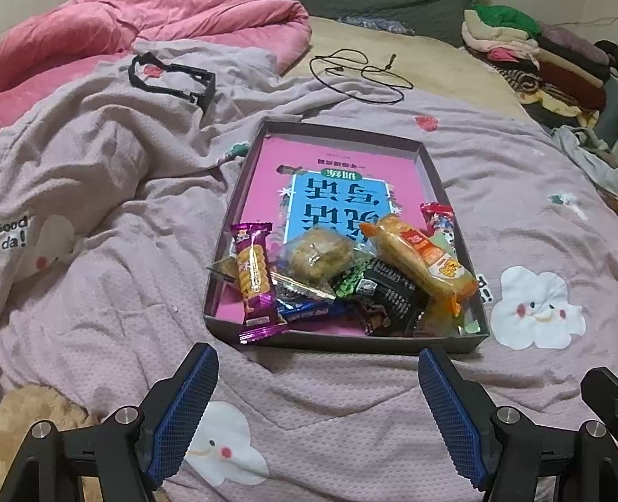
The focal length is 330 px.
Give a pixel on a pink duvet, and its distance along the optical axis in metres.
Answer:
(143, 27), 0.623 metres

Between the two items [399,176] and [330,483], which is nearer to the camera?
[330,483]

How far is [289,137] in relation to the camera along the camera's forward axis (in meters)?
0.43

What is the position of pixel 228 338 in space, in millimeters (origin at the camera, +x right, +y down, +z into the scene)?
(-61, 65, 233)

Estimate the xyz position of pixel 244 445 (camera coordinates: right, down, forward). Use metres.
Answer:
(-0.048, 0.139, 0.202)

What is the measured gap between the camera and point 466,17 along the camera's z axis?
59.04 inches

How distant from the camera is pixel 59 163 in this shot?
25.3cm

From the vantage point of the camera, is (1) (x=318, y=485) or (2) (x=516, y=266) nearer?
(1) (x=318, y=485)

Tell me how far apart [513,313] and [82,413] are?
0.41 metres

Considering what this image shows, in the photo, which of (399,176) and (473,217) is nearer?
(473,217)

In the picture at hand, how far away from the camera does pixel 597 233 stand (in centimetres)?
36.3

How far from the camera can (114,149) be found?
1.011 feet

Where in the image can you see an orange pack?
[421,263]

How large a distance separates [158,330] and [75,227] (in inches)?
6.35

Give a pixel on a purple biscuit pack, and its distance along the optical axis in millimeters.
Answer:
[254,281], 217 millimeters

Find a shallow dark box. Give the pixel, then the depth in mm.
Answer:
[345, 343], 229 mm

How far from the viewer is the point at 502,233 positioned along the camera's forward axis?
350 millimetres

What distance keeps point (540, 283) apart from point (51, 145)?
0.56 metres

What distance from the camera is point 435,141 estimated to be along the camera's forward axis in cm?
48.9

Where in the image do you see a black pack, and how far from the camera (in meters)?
(390, 295), 0.228 meters

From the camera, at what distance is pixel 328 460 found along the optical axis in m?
0.20

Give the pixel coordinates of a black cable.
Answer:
(360, 75)

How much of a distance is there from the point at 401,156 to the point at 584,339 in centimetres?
34.2
